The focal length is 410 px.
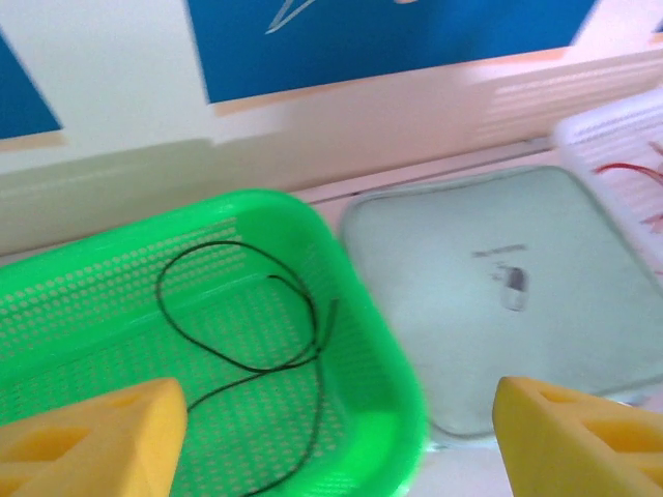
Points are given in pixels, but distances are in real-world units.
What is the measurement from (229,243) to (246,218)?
0.03m

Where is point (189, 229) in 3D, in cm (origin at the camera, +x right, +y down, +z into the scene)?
(-12.3, -1.6, 34.9)

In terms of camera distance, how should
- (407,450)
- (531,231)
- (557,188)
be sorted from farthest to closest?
(557,188)
(531,231)
(407,450)

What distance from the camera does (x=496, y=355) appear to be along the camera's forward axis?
1.015 ft

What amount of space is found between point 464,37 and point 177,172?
1.068ft

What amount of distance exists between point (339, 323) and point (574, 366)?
184 millimetres

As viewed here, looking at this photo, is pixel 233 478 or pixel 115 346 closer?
pixel 233 478

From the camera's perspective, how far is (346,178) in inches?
21.00

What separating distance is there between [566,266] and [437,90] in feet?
0.78

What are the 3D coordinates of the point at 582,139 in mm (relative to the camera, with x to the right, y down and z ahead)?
(285, -123, 458)

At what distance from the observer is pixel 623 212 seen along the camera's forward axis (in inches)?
14.61

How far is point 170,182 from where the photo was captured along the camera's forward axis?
1.434ft

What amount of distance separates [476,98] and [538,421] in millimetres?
484

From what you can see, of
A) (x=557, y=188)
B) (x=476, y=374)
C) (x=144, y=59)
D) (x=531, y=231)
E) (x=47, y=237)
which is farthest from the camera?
(x=47, y=237)

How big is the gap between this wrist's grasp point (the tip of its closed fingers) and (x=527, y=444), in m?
0.04

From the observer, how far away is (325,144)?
469 millimetres

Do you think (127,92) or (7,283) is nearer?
(7,283)

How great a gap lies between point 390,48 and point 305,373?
31.8cm

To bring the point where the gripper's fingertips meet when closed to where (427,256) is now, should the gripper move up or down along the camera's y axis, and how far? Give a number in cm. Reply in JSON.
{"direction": "up", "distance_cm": 2.8}

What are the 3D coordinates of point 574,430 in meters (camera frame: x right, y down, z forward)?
(0.040, 0.030, 0.067)

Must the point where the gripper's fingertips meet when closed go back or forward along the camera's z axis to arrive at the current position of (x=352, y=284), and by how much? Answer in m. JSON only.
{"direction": "forward", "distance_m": 0.227}

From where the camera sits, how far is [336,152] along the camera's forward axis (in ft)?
1.60

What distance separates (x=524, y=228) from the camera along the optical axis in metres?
0.37

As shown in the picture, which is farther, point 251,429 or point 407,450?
point 251,429

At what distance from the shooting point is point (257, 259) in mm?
403

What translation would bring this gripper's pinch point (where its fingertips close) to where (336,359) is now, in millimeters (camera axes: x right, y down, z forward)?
(2, 63, 262)

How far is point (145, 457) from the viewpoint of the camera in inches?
3.04
